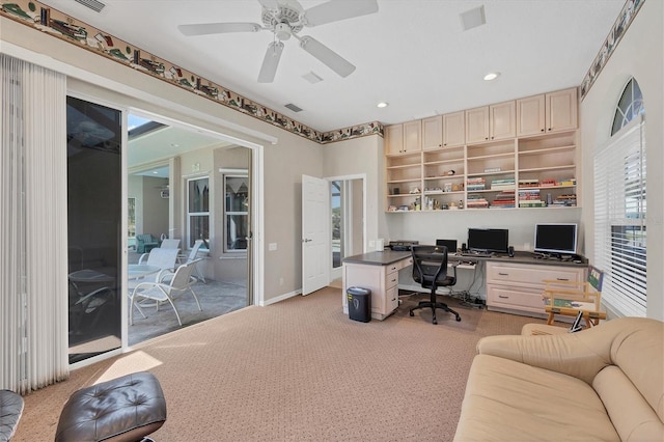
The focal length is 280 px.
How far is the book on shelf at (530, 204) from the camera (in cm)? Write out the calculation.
Endpoints: (519, 204), (545, 204)
Physical size ≈ 37.6 cm
Size in the image = 545 - 519 = 26 px
Depth = focal length * physical size / size in the image = 280 * 37.6 / 26 = 404.9 cm
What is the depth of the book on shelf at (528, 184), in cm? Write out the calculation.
Endpoints: (518, 183), (539, 183)
Physical size ≈ 30.2 cm
Size in the image = 539 - 518 = 21 px
Depth = focal length * physical size / size in the image = 280 * 30.2 / 21 = 402.7 cm
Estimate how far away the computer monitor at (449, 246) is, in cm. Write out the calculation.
Endpoints: (435, 244), (457, 244)
Physical size ≈ 35.8 cm
Size in the image = 457 - 435 = 22 px
Depth = focal length * physical size / size in the image = 280 * 35.8 / 22 = 455.6 cm
